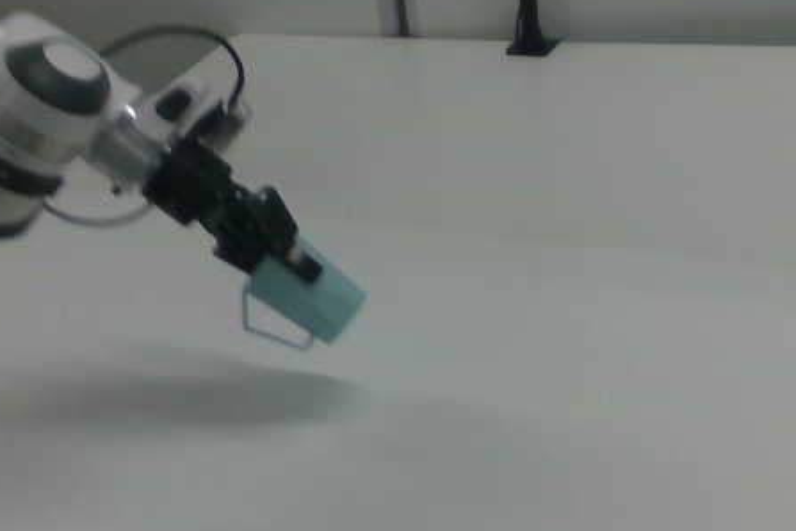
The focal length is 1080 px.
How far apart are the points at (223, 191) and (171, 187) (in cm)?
4.7
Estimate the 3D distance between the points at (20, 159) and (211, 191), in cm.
17.8
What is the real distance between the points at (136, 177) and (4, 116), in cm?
14.1
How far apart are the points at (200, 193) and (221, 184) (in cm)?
2.1
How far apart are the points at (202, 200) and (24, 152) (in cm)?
17.0
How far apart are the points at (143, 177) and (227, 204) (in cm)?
8.1
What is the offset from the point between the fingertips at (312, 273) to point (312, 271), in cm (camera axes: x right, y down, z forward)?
0.1, -0.2, -1.0
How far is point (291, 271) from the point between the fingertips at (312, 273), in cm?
2.1
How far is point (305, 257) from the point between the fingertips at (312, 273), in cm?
2.3
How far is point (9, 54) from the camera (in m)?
0.886
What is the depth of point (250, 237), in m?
1.016
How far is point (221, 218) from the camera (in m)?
1.008
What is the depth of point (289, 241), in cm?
102.7
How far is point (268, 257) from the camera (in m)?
1.039
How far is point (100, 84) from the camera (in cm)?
92.6
